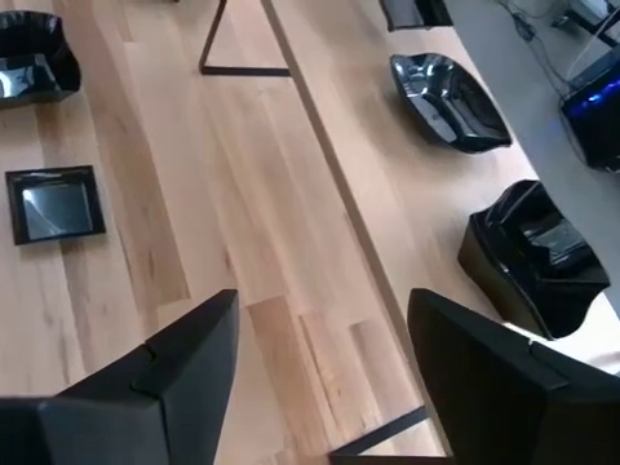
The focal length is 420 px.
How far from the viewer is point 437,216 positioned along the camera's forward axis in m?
0.293

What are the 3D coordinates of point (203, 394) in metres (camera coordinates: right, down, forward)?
(-0.019, 0.029, 0.075)

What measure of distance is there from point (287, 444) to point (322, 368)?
0.228ft

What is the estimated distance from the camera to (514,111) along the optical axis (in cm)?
244.2

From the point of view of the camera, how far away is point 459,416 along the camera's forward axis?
0.083m

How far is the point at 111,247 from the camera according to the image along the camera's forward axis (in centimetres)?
33.4

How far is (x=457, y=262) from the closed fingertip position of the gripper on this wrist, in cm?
19.5

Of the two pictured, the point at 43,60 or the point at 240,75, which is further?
the point at 240,75

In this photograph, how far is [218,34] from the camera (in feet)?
1.580

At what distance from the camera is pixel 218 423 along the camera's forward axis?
0.281ft

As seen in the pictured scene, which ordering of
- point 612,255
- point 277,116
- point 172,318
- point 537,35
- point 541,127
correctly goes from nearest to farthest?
point 172,318 → point 277,116 → point 612,255 → point 541,127 → point 537,35

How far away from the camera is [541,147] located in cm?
240.9

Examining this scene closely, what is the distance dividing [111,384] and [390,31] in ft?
1.125

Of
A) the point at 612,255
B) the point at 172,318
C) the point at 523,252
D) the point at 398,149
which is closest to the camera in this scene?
the point at 523,252

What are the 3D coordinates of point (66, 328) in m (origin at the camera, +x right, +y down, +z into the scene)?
(-0.178, 0.070, 0.297)

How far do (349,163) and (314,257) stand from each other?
0.511 ft

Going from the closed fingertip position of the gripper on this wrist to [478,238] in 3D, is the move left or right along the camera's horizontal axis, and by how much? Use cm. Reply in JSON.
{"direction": "right", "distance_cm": 9.4}

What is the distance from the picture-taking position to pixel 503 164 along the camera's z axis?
1.160 feet

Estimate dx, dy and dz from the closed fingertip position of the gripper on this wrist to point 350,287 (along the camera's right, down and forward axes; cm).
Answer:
(3.5, 3.6, 31.2)

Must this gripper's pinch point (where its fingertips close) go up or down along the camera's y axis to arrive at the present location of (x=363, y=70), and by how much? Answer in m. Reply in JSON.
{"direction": "up", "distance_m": 0.144}

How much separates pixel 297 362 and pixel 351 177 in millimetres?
179

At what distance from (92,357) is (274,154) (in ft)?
0.852

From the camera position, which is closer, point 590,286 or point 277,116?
point 590,286

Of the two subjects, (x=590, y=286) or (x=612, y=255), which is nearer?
(x=590, y=286)

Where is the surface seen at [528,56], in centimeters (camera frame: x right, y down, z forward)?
(142.9, -115.4, 279.1)

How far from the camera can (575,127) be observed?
103.47 inches
